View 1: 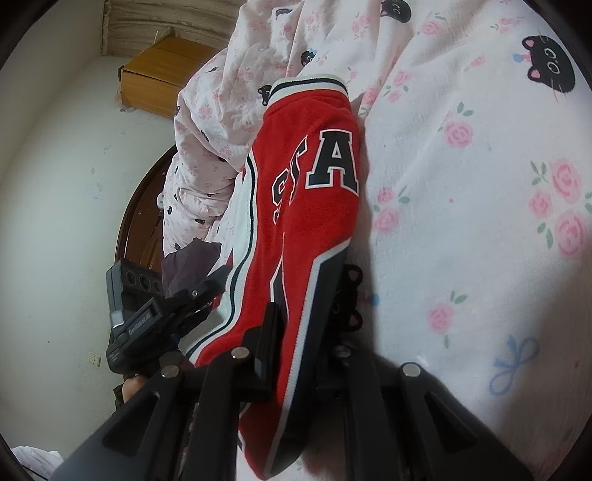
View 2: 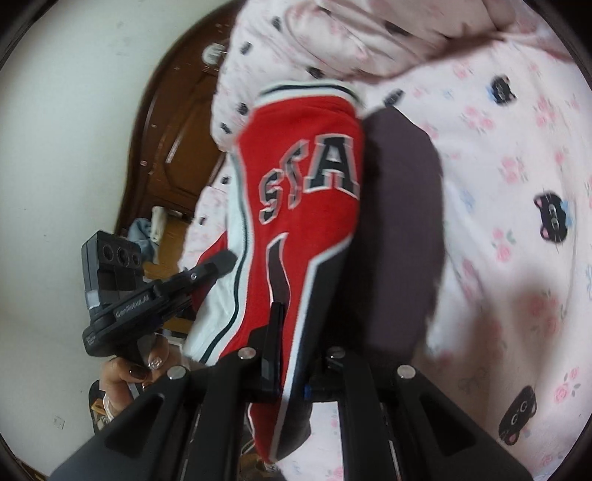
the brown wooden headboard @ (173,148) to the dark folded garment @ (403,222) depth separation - 83 cm.
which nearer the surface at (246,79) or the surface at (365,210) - The surface at (365,210).
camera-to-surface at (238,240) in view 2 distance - 18 cm.
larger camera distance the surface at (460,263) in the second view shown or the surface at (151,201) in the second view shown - The surface at (151,201) in the second view shown.
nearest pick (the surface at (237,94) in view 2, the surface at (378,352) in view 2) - The surface at (378,352) in view 2.
